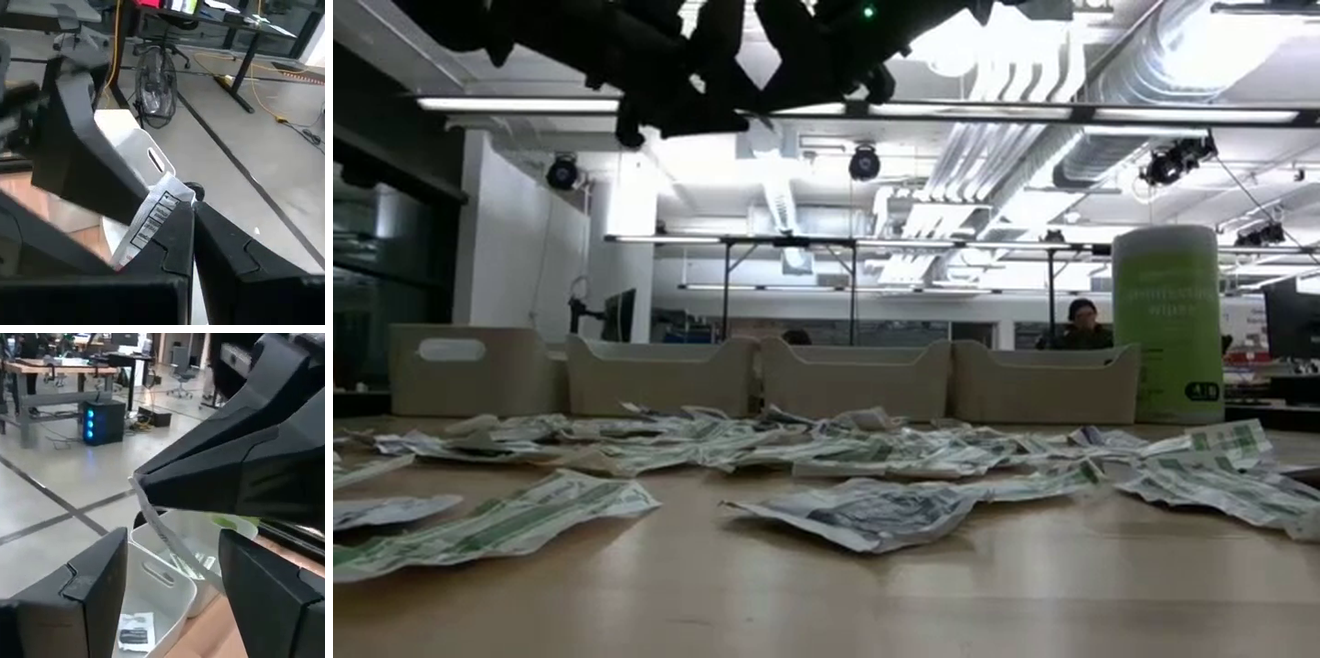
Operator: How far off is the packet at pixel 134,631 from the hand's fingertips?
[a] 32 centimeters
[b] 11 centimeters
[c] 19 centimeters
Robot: a
